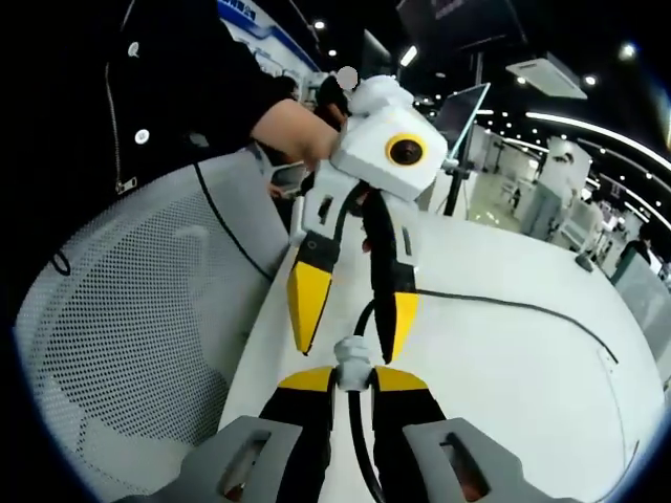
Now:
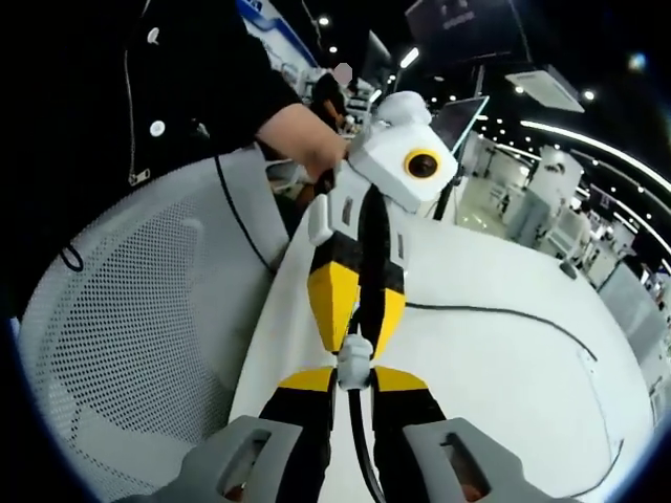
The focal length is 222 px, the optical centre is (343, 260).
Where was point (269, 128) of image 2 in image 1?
[261, 128]
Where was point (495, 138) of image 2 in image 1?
[502, 133]
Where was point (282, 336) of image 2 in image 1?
[278, 340]
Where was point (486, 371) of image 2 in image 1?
[500, 373]
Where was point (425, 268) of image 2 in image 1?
[433, 265]
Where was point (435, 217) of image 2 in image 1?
[446, 213]
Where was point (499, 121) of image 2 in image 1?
[505, 114]
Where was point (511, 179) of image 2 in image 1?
[520, 173]
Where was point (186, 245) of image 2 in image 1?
[177, 249]
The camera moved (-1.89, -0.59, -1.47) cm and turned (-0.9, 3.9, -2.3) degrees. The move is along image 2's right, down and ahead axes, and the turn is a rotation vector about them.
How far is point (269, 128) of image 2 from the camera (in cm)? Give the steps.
Same point in image 1: (261, 128)
Lens distortion: too large to triangulate
Depth ≈ 24.8 cm
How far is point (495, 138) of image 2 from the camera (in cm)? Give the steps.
Same point in image 1: (502, 133)
Lens distortion: too large to triangulate
Depth ≈ 358.0 cm
